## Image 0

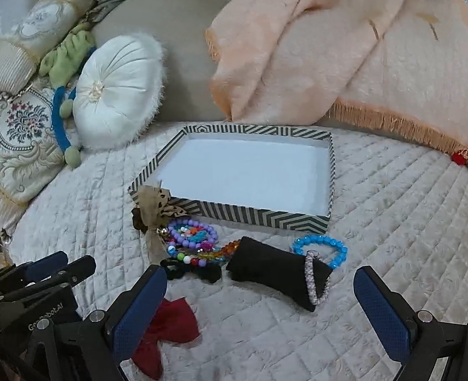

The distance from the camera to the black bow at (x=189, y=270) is 252 millimetres.
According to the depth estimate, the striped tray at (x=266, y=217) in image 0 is 286 millimetres from the camera.
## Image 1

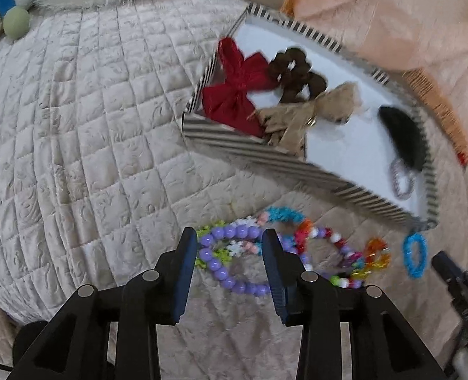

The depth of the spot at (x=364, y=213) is 209 millimetres.
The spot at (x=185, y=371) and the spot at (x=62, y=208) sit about 161 millimetres from each other.
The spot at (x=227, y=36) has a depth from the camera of 189 millimetres.
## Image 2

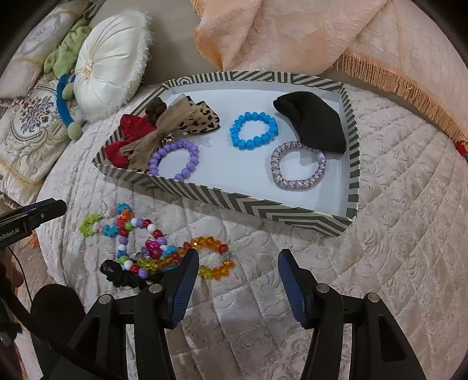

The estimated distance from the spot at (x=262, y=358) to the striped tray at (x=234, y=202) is 123 millimetres.
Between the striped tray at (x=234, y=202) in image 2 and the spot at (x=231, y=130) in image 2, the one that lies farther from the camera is the spot at (x=231, y=130) in image 2.
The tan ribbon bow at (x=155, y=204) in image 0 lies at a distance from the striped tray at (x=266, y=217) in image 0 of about 146 millimetres.
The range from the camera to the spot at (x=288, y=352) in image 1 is 146 millimetres.
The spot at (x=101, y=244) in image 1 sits 139 millimetres from the camera.
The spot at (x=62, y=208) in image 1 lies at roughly 137 millimetres from the camera.
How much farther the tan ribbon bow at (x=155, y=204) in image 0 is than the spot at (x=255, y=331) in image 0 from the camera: 88 millimetres.
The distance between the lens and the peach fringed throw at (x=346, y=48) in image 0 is 364 millimetres.
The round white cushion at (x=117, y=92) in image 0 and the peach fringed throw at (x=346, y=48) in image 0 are 577 millimetres apart.
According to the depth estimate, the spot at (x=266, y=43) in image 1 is 248 millimetres from the camera.
